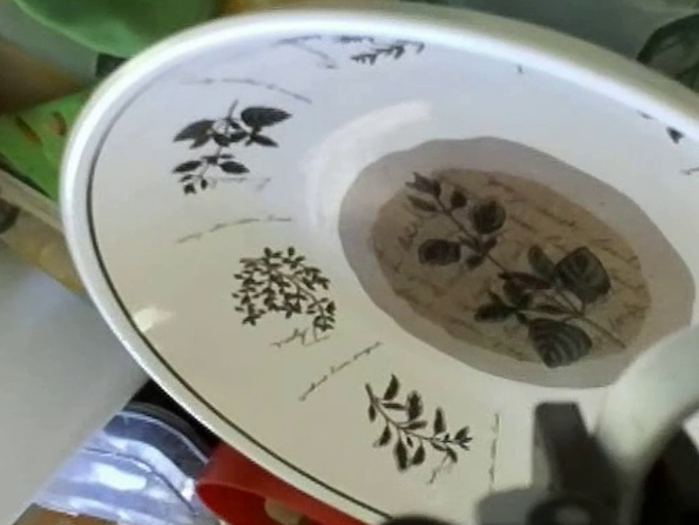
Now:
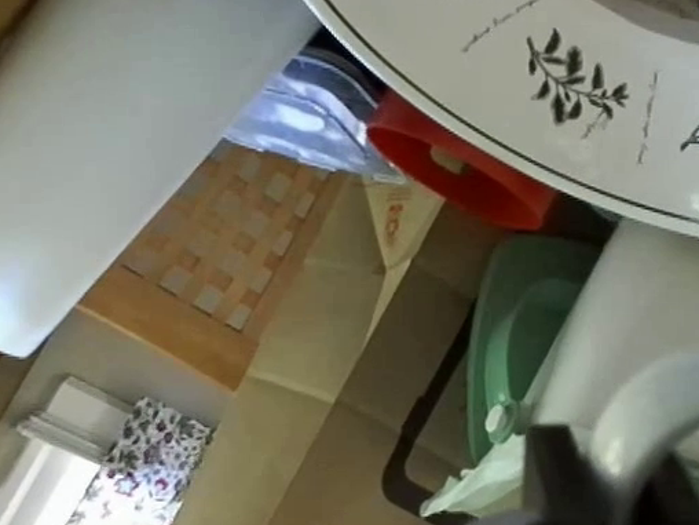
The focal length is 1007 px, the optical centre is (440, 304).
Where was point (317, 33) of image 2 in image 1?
[142, 388]
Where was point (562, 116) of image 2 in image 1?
[405, 462]
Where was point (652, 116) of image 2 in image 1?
[498, 458]
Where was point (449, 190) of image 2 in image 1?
out of view
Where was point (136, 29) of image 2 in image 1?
out of view
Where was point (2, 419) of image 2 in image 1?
out of view
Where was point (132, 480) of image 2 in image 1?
out of view
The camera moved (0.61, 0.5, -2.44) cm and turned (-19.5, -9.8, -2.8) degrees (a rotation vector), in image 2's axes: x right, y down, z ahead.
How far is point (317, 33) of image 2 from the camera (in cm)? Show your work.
In image 1: (142, 388)
Lens distortion: small
With the camera's turn undone = (142, 388) rotated by (19.5, 9.8, 2.8) degrees = (322, 31)
Disparity in x = 322 - 317 = 5 px, too small to triangulate
Depth by eye ~ 56.5 cm
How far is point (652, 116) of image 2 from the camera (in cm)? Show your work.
In image 1: (498, 458)
Lens distortion: small
With the camera's turn undone = (498, 458) rotated by (19.5, 9.8, 2.8) degrees = (677, 118)
Disparity in x = 677 - 652 = 25 px
Pixels from centre = 677 - 440 = 237 px
Depth = (focal length * move right - pixels from centre * move ahead) / disparity = (1007 * 0.61 - 237 * (-2.44)) / 25 = (614.27 - (-578.28)) / 25 = 1192.55 / 25 = 47.7 cm
